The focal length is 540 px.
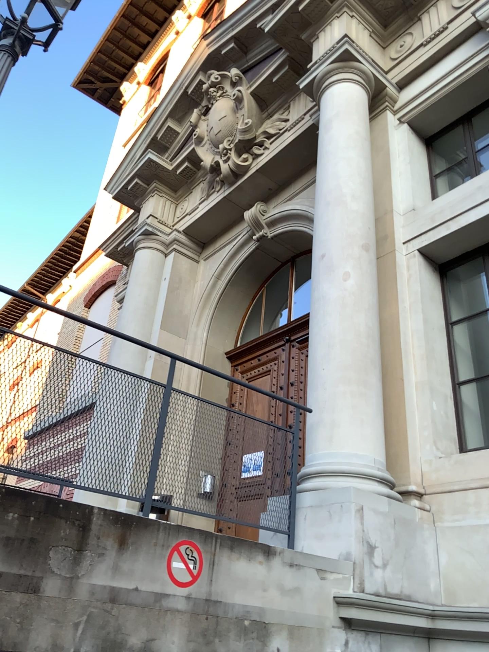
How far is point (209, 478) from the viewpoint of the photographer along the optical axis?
3236 mm

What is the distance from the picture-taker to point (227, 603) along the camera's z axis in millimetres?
2539

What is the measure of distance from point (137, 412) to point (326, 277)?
2204 millimetres

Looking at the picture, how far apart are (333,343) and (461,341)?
1.31 m

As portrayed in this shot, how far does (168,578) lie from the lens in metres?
2.39

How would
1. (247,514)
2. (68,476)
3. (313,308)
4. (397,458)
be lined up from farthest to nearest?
1. (313,308)
2. (397,458)
3. (247,514)
4. (68,476)

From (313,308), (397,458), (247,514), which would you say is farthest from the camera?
(313,308)

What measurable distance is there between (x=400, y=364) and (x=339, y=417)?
3.14 feet

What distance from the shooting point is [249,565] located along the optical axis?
2703 millimetres

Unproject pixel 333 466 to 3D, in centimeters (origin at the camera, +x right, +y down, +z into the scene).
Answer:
(63, 102, 375)

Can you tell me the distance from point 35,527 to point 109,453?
30.0 inches

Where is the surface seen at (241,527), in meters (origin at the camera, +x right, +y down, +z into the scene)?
(-0.01, 1.25, 3.25)

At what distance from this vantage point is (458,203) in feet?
14.8

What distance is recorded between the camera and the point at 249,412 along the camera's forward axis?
359 cm

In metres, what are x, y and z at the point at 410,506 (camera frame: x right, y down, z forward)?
(1.17, 1.32, 3.79)

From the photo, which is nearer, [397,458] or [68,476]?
[68,476]

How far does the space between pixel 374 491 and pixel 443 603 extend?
0.74 meters

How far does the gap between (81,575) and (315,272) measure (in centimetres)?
315

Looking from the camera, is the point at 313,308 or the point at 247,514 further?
the point at 313,308

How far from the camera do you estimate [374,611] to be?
119 inches

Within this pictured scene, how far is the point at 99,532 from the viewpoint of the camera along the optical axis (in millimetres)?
2260

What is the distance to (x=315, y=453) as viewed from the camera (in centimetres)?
384
